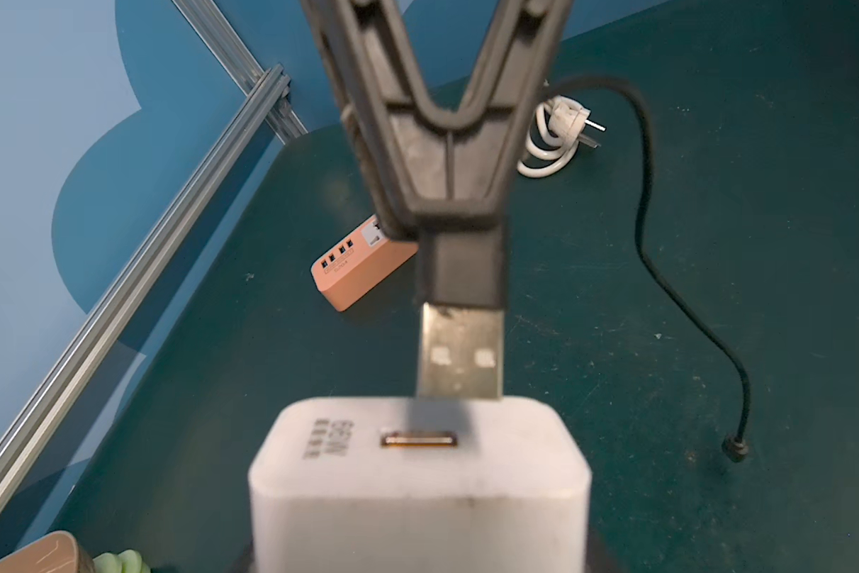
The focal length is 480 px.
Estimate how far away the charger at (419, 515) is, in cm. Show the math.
Real size ~ 4.6 cm
Edges: (251, 515), (587, 515)
Apparent size = 587 - 251 = 336 px
Distance from the camera = focal length * real size / apparent size = 480 * 4.6 / 336 = 6.6 cm
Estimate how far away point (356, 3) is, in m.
0.06
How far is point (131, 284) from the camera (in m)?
0.53
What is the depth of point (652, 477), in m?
0.25
